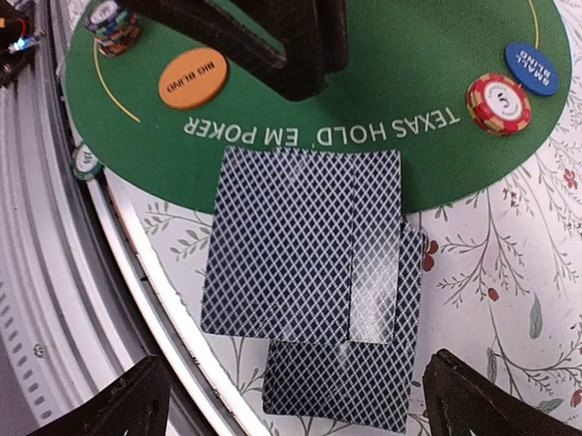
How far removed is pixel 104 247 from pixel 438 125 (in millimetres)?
232

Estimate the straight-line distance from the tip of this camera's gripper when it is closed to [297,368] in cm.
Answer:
3.0

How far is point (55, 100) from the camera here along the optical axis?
216 millimetres

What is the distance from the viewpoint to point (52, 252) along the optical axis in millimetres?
173

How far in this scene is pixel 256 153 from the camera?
0.470ft

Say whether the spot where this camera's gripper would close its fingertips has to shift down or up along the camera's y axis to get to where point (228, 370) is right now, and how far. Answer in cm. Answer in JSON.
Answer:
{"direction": "down", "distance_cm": 2.8}

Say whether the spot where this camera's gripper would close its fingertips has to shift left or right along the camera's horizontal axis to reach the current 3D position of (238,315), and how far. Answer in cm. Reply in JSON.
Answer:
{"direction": "left", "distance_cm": 2.3}

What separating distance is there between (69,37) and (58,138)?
0.136 metres

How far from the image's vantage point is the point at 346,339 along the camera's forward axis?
0.116 metres

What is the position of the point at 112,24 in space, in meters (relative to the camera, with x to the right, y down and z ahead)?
(-0.135, -0.143, 0.174)

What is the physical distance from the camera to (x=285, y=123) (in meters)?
0.169

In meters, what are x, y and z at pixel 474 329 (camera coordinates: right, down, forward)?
(0.095, 0.059, 0.136)

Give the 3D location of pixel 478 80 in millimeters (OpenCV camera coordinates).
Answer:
(110, -81, 149)

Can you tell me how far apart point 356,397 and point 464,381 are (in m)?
0.056

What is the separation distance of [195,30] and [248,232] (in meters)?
0.082

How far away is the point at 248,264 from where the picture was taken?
0.412 feet

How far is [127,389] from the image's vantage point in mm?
70

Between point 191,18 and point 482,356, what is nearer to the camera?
point 191,18

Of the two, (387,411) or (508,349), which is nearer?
(387,411)

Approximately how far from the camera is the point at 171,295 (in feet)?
0.570

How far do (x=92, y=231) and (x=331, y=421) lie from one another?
0.199 meters

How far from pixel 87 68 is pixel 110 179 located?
10.9cm

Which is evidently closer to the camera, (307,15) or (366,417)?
(307,15)

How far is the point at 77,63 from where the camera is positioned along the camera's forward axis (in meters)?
0.210

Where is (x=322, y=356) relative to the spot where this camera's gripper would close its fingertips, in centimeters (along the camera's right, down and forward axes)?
(1.1, 0.6, 2.6)

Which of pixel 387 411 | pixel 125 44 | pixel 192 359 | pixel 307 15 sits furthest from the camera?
pixel 125 44

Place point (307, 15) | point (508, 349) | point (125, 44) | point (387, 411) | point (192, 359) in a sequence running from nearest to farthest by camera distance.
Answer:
point (307, 15)
point (387, 411)
point (508, 349)
point (192, 359)
point (125, 44)
